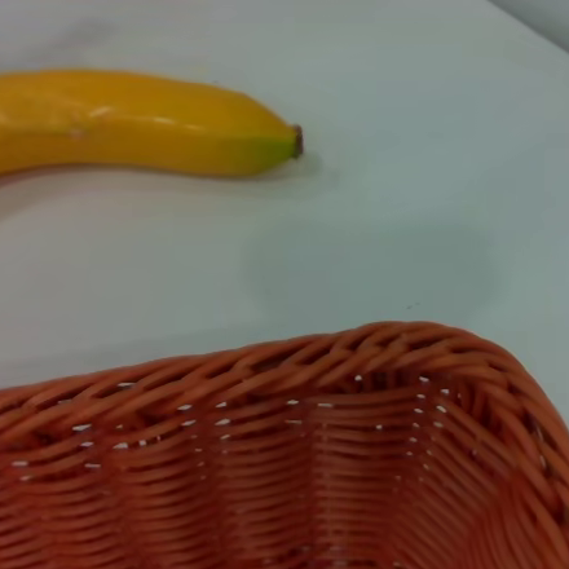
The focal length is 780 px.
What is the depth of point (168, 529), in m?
0.188
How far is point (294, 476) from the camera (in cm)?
19.0
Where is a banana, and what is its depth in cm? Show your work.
Pixel: (101, 123)
Edge pixels: (124, 72), (130, 165)
Size in pixels = sqrt((130 - 124)^2 + (165 - 72)^2) = 93 px
True size ≈ 3.3 cm
Depth = focal length * true size / size in pixels = 780 * 3.3 / 93 = 27.7 cm
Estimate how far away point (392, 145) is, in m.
0.332
